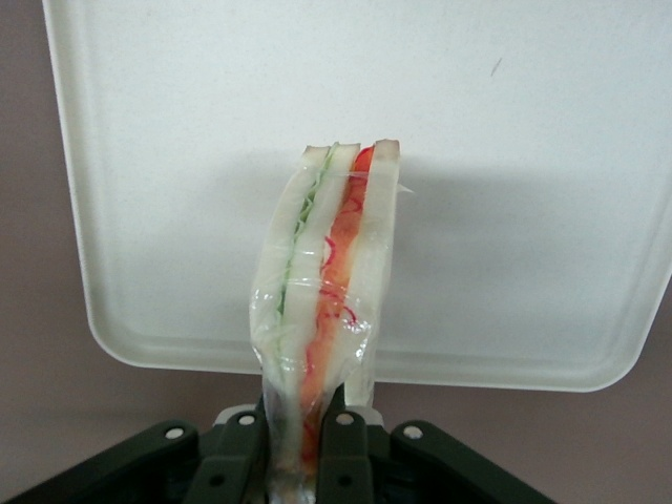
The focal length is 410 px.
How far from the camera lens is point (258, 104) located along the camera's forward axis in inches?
9.18

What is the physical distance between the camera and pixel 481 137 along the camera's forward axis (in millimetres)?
239

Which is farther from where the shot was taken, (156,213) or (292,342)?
(156,213)

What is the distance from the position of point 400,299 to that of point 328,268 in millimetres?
147

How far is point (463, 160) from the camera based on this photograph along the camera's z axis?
243mm

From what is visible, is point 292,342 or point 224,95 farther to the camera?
point 224,95

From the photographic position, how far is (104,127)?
0.236 meters

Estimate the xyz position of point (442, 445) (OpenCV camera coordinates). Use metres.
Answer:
(0.027, 0.048, 0.104)

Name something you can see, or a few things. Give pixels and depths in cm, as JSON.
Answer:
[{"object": "tray", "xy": [504, 158], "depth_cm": 24.3}, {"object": "sandwich", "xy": [327, 305], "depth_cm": 13.2}]

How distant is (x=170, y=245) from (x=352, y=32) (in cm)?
16.8

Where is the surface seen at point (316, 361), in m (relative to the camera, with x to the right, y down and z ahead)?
(-0.007, 0.032, 0.126)

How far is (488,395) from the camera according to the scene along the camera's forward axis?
306 mm

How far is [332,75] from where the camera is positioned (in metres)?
0.227

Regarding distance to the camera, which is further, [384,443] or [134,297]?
[134,297]

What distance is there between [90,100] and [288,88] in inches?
4.45

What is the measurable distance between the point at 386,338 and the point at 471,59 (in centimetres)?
18.2

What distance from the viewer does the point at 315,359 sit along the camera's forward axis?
0.126 meters

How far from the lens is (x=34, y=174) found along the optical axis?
0.811ft
